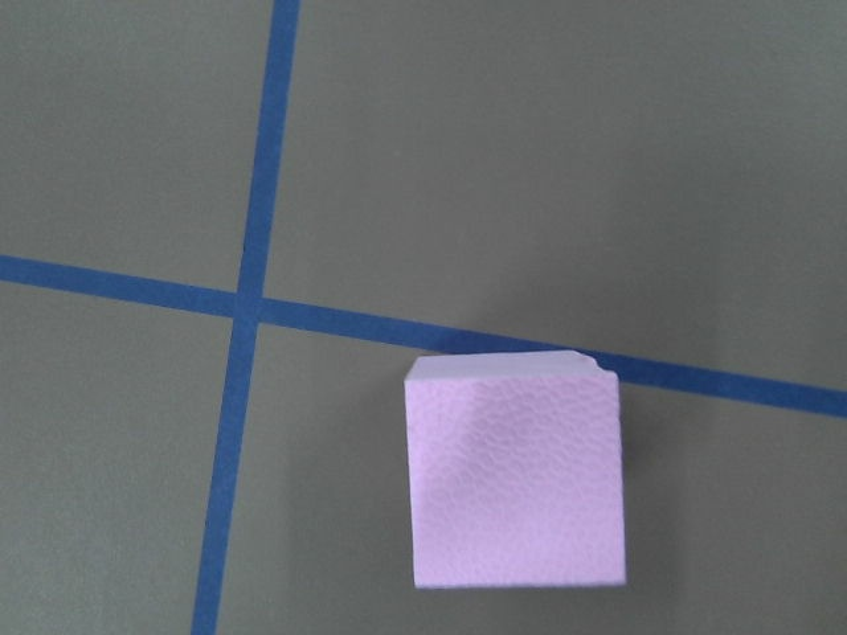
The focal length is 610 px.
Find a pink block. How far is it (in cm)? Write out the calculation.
Location: (512, 430)
Endpoints: (411, 474), (620, 466)
Size in the image = sqrt((620 - 411)^2 + (474 - 466)^2) = 209 px
Actual size: about 5.8 cm
Distance = focal length * actual size / size in the image = 610 * 5.8 / 209 = 16.9 cm
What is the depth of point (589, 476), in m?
0.171
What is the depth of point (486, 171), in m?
0.230
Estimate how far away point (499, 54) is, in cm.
22.7
